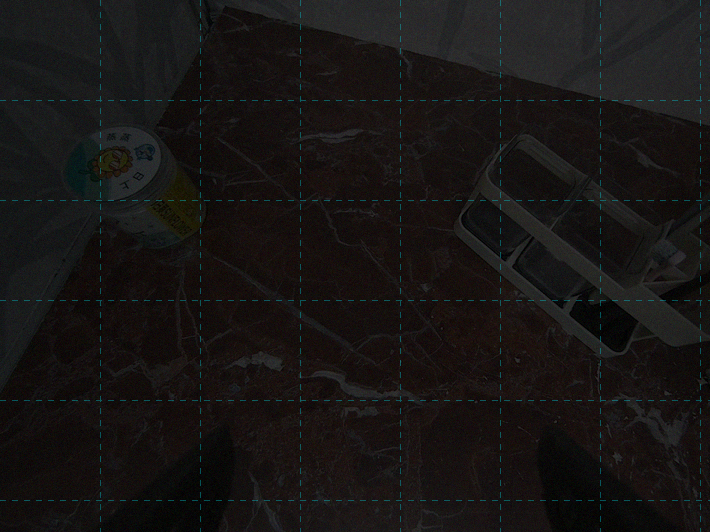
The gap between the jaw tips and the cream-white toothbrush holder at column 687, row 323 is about 28.4 centimetres.
